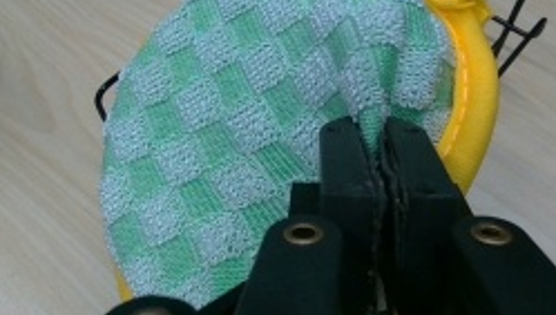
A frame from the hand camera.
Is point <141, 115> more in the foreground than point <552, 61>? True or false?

true

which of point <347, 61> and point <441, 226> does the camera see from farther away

point <347, 61>

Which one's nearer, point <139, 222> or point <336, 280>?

point <336, 280>

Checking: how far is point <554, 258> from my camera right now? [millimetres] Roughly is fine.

236

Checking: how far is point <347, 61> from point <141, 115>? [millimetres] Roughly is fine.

78

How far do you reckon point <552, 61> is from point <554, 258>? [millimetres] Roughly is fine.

130

